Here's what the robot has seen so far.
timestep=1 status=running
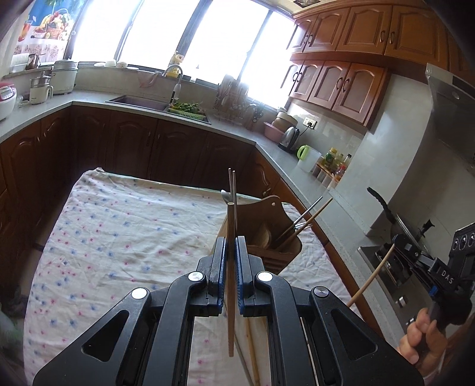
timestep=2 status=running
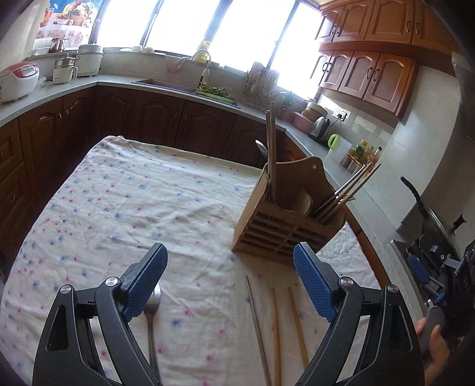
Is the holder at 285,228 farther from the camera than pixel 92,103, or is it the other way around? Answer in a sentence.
Of the two, the holder at 285,228 and pixel 92,103, the farther is pixel 92,103.
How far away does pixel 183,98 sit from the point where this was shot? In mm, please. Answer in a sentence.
Looking through the camera, pixel 183,98 is about 1042 millimetres away.
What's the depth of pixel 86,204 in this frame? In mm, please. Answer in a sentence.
The z-distance from the camera to pixel 86,204 is 252 millimetres.
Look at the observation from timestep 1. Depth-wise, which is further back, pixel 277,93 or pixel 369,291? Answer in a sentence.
Between pixel 369,291 and pixel 277,93, the one that lies farther from the camera is pixel 277,93.
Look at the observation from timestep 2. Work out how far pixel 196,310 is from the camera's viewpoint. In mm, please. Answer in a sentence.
As far as I can tell, pixel 196,310 is 201 millimetres from the camera.
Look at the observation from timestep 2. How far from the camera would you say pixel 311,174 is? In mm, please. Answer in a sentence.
Seen from the camera, pixel 311,174 lies at a depth of 275 millimetres.
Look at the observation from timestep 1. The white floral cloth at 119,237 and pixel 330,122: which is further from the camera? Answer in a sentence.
Comparing how far the white floral cloth at 119,237 and pixel 330,122 are from the camera, the farther is pixel 330,122.
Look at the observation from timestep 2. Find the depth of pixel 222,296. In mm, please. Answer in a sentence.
Measured from the camera, pixel 222,296 is 230 millimetres away.
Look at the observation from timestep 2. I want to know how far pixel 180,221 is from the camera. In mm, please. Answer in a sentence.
Pixel 180,221 lies at roughly 310 millimetres from the camera.
